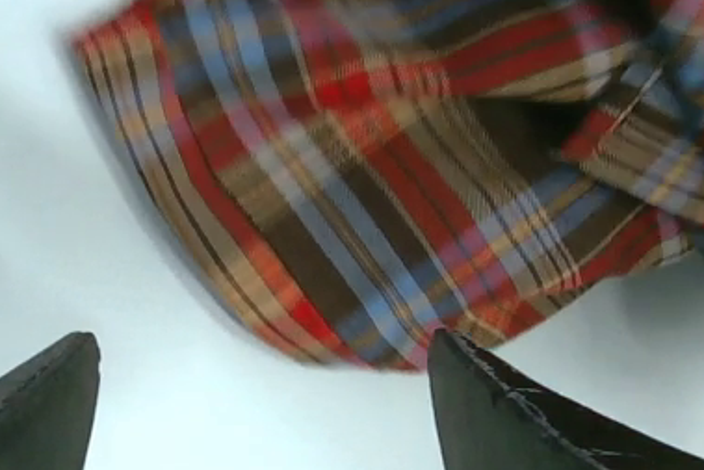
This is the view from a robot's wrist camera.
the plaid shirt located at (x=459, y=67) left/right of gripper	right
camera range to the plaid shirt located at (x=459, y=67)	23.5 centimetres
